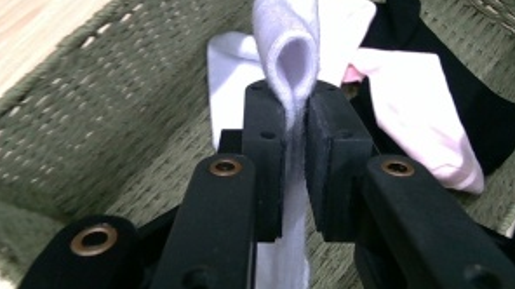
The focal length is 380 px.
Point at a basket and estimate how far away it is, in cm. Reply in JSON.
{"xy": [89, 143], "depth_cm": 29.3}
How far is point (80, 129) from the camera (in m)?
0.27
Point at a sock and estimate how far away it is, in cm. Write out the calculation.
Position in the image: (416, 117)
Edge pixels: (377, 51), (481, 193)
Size in pixels = sqrt((481 - 377)^2 + (193 - 51)^2) = 176 px
Actual size ≈ 13.3 cm
Distance from the camera = focal length * actual size / size in pixels = 380 * 13.3 / 176 = 28.7 cm
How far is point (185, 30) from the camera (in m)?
0.29
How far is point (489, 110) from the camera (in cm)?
31.2
